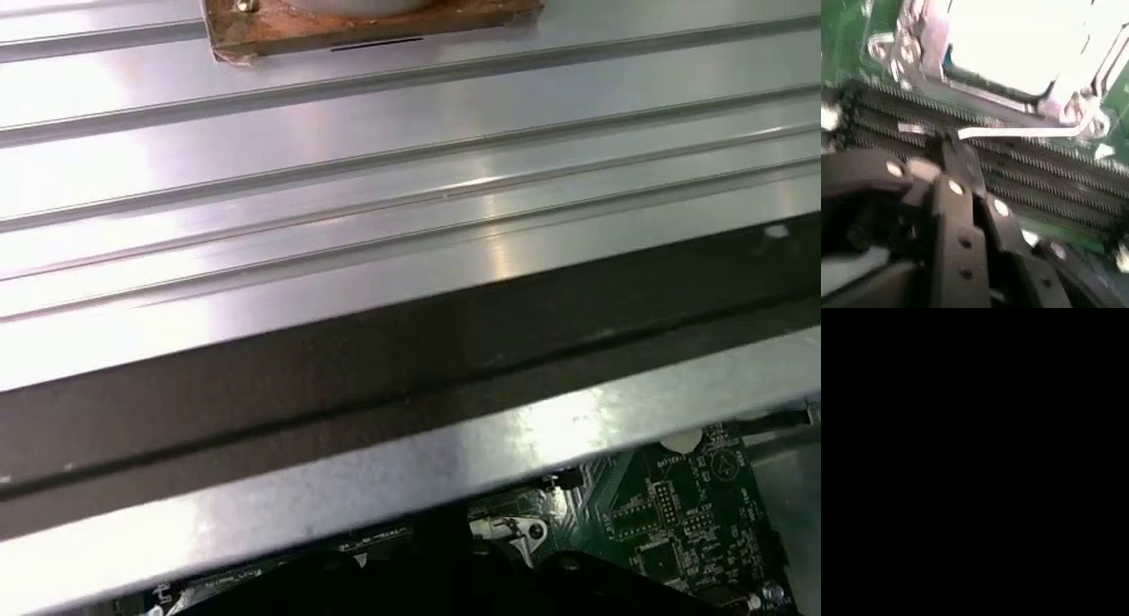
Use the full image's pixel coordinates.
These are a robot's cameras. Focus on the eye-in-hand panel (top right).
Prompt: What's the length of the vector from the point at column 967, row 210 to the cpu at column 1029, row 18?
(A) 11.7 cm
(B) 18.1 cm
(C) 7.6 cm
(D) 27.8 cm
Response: (C) 7.6 cm

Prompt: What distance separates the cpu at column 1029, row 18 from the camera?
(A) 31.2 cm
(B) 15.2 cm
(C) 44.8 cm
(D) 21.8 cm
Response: (B) 15.2 cm

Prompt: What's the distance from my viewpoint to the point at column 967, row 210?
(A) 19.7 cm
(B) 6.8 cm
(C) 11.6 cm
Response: (C) 11.6 cm

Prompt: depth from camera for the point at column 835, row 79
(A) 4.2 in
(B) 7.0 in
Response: (B) 7.0 in

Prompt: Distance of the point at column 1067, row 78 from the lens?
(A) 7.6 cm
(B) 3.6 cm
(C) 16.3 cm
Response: (C) 16.3 cm

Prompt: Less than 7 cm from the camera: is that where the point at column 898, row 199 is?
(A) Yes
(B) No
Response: (B) No

